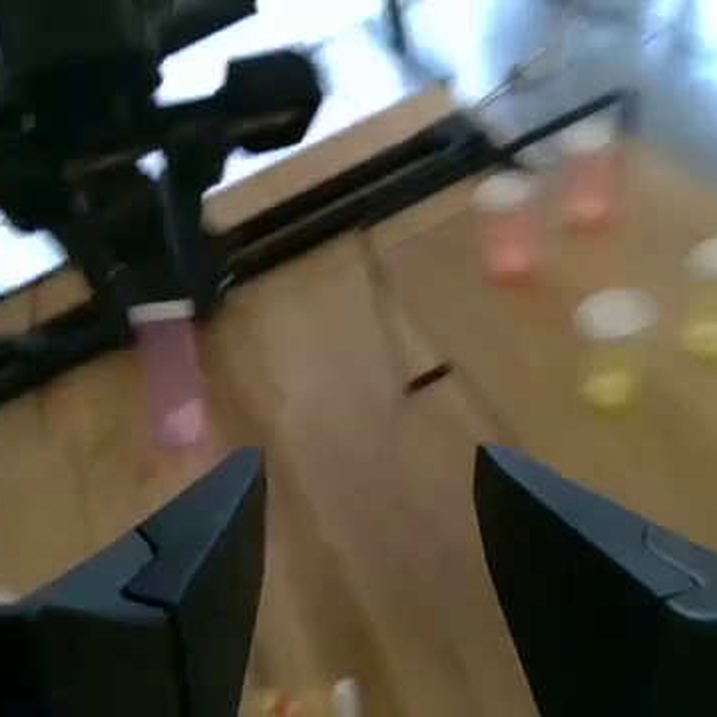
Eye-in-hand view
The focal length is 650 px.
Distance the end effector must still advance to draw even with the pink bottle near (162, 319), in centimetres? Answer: 15.4 cm
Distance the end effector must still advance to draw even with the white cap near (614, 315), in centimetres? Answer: 16.9 cm
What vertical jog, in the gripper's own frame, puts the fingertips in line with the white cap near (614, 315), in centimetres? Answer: down: 2.4 cm
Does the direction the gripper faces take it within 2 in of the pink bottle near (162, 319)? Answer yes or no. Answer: no
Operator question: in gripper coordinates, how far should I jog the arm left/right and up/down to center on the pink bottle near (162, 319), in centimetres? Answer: left: 7.4 cm, down: 2.1 cm
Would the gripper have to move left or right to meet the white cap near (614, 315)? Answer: right
